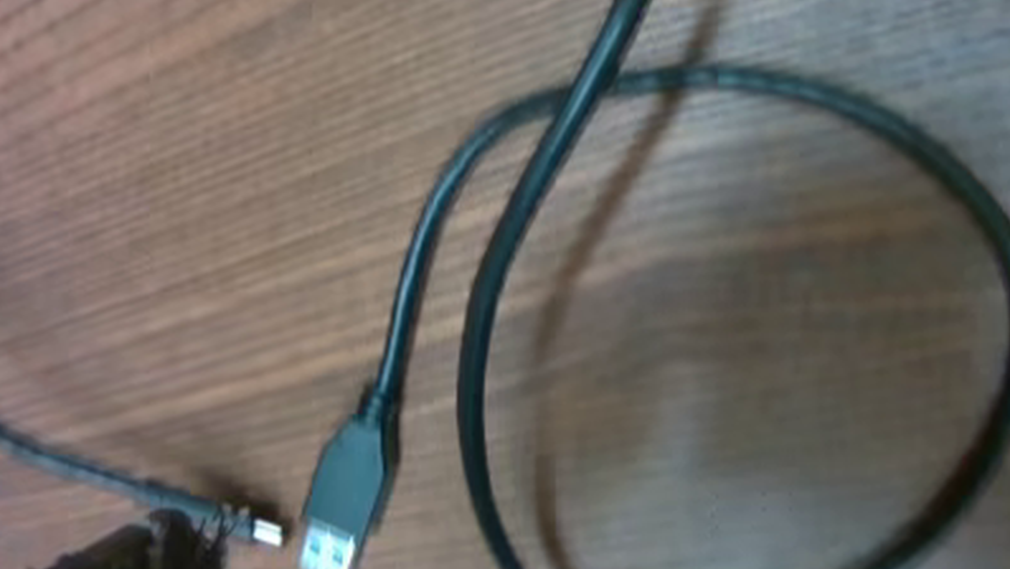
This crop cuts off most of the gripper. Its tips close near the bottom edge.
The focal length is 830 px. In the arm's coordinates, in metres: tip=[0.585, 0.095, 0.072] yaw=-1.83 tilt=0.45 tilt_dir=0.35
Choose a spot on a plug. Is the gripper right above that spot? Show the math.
Plug: at (359, 463)
Spot straight below the gripper: (727, 408)
Error right in the image: about -0.082 m
Error up in the image: about -0.019 m
Image right, in the arm's axes = (cos(yaw), sin(yaw)) = (cos(-1.83), sin(-1.83)) = (-0.256, -0.967)
Image up, in the arm's axes = (-sin(yaw), cos(yaw)) = (0.967, -0.256)
Move = error right * image right + error up * image up = -0.082 * (-0.256, -0.967) + (-0.019) * (0.967, -0.256) = (0.003, 0.084) m
Target = tip + move = (0.585, 0.095) + (0.003, 0.084) = (0.588, 0.179) m
Distance to move = sqrt(0.003^2 + 0.084^2) = 0.084 m
Lined up (within 0.02 m)? 0.084 >= 0.02, so no
